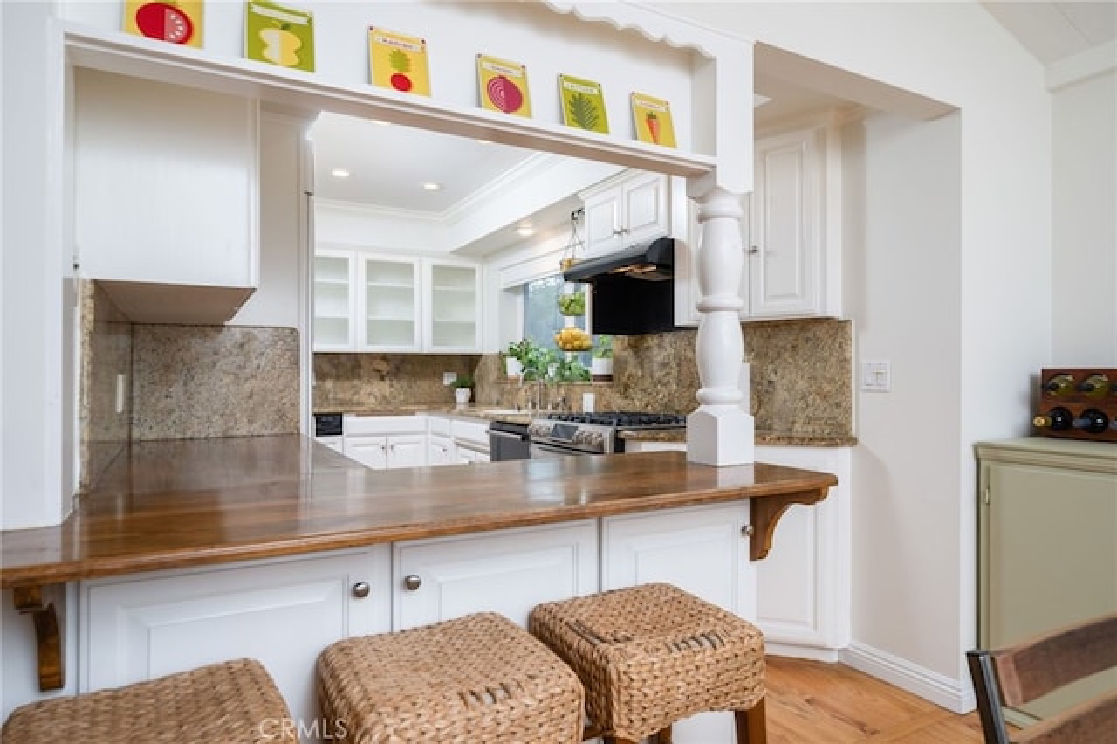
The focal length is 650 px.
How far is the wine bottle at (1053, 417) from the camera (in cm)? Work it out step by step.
Endpoints: (1032, 419), (1074, 419)
True span ≈ 15.4 cm
Apparent span = 1074 - 1032 = 42 px
Distance = focal length * true span / apparent span = 650 * 15.4 / 42 = 238.3 cm
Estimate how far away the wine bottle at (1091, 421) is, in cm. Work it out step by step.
Endpoints: (1072, 422), (1110, 422)
True span ≈ 13.2 cm
Apparent span = 1110 - 1072 = 38 px
Distance = focal length * true span / apparent span = 650 * 13.2 / 38 = 225.8 cm
